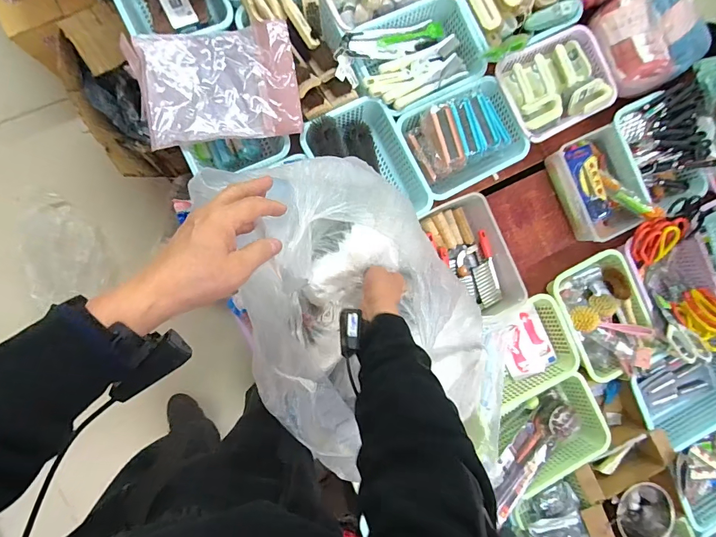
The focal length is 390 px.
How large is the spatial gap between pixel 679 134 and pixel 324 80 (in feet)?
3.196

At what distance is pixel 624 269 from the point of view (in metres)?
1.002

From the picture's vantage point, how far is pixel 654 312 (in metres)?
1.052

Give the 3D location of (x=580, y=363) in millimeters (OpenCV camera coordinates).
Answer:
(573, 245, 999)

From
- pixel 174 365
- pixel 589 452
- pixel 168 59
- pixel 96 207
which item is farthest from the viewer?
pixel 96 207

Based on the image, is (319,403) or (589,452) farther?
(589,452)

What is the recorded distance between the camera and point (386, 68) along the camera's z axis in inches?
37.21

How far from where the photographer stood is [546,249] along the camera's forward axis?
1077 millimetres

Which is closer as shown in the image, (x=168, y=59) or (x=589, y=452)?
(x=168, y=59)

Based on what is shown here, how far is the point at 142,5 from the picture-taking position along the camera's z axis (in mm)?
905

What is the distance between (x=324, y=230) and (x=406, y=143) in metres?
0.358

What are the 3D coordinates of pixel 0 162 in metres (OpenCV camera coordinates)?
(-1.288, -0.380, 1.396)

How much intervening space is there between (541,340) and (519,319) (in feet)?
0.296

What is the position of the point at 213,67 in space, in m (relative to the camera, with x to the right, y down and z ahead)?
(-0.321, -0.445, 0.859)

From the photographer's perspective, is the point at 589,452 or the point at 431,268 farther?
the point at 589,452

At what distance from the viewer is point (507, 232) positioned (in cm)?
102.5

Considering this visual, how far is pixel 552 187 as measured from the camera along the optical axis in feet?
3.611

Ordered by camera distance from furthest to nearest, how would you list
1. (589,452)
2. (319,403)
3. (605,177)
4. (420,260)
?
(605,177)
(589,452)
(319,403)
(420,260)

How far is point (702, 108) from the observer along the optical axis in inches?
41.91

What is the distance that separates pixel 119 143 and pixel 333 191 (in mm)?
946

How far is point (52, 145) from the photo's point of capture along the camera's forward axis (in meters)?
1.445

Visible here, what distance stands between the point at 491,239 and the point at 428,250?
52.6 centimetres

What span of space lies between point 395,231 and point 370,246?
222 millimetres
